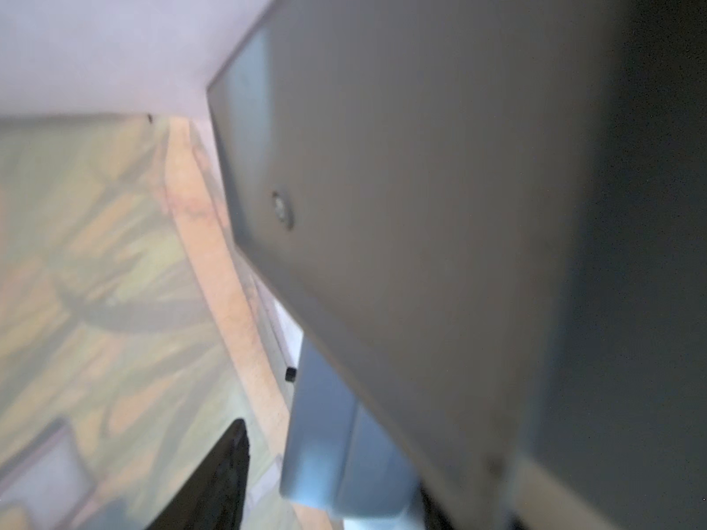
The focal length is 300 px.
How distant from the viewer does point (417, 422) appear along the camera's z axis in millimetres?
85

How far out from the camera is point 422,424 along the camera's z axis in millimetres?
85

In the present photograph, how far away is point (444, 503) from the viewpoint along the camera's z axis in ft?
0.240

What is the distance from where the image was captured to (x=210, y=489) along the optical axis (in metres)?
0.065

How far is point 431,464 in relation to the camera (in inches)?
3.22

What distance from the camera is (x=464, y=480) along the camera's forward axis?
7.8 centimetres

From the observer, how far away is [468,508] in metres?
0.068

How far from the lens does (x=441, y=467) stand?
0.263 feet

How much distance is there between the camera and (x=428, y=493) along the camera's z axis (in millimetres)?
86
